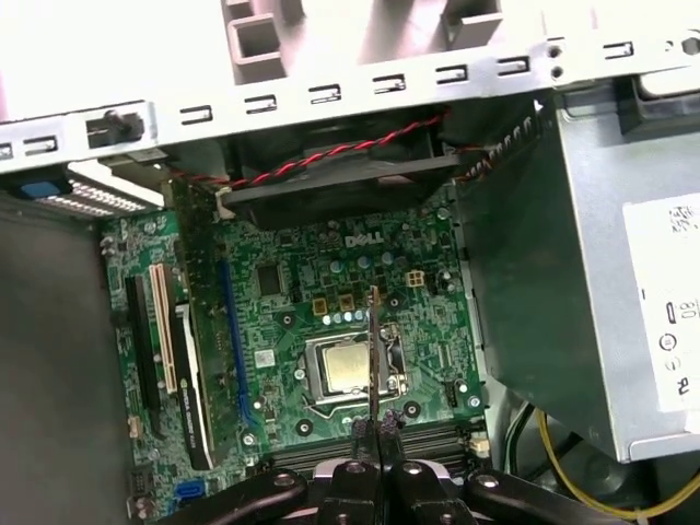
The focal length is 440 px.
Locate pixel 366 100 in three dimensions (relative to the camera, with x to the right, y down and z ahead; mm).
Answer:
(6, -57, 147)

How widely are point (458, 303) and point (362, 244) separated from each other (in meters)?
0.079

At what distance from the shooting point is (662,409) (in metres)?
0.160

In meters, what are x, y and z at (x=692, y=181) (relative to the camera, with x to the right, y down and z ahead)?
(0.131, -0.033, 0.163)

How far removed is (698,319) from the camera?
0.528 feet

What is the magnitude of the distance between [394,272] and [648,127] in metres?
0.174

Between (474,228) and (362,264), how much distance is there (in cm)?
7.8

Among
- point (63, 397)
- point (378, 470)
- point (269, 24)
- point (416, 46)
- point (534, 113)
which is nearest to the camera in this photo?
point (378, 470)

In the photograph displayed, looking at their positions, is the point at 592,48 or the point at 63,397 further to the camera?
the point at 63,397

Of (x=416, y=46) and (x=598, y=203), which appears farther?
(x=416, y=46)

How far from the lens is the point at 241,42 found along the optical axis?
287 millimetres

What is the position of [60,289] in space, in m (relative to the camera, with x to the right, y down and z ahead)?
(-0.172, 0.012, 0.257)

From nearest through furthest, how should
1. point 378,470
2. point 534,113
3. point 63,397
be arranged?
1. point 378,470
2. point 534,113
3. point 63,397

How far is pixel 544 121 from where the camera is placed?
17.3 centimetres

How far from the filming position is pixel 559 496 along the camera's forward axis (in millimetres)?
97

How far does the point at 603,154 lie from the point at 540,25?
0.214m

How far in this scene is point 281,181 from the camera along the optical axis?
6.30 inches

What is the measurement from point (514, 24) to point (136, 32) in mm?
282

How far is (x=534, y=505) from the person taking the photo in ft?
0.308

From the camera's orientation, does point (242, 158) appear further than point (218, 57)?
No

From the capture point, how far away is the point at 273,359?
30.1cm

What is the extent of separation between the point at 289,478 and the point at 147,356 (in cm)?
22.6

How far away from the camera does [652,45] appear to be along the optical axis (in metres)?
0.151
